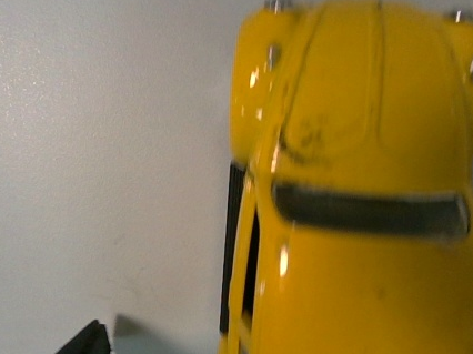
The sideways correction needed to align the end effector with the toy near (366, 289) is 1.4 cm right.
